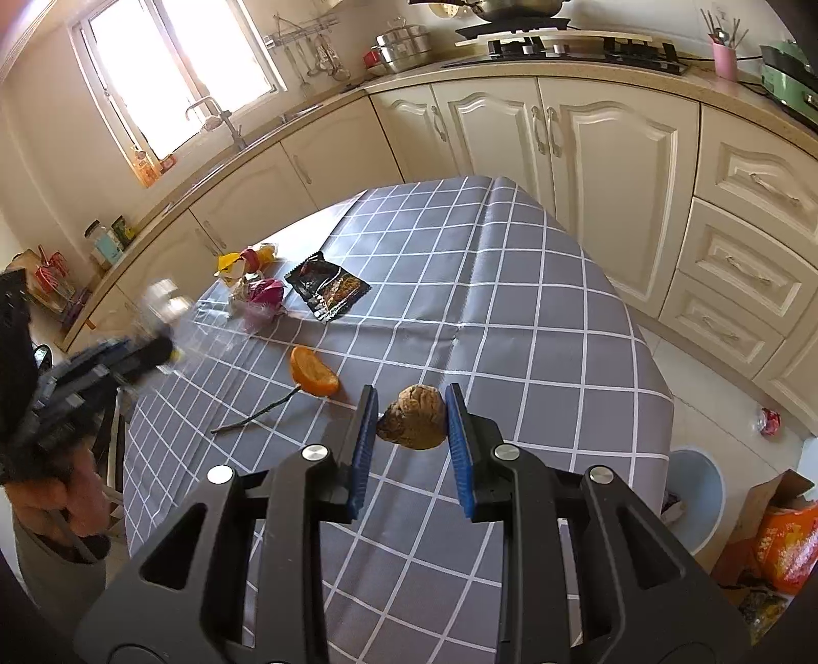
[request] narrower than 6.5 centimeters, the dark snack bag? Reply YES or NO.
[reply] YES
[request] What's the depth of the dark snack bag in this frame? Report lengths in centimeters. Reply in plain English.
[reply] That's 29.6 centimeters.
